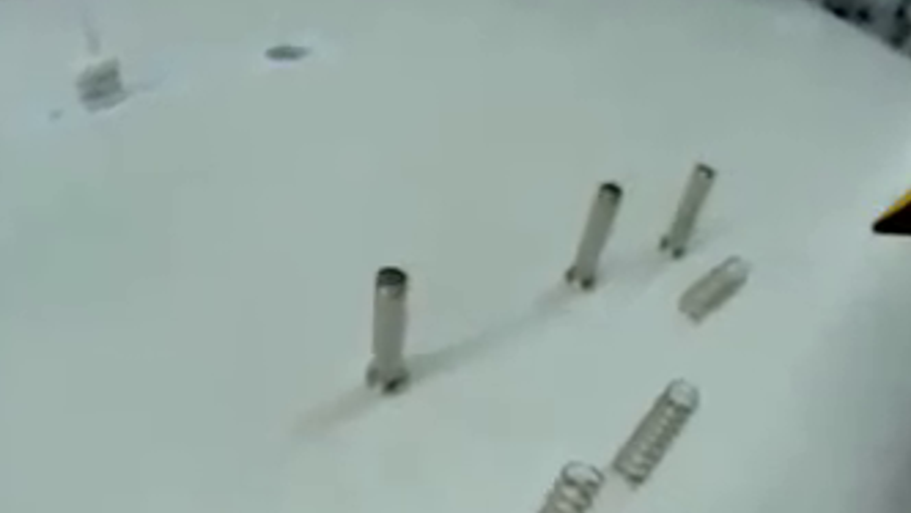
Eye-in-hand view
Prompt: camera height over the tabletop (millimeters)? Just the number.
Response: 195

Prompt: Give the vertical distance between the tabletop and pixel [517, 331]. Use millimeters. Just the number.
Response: 0

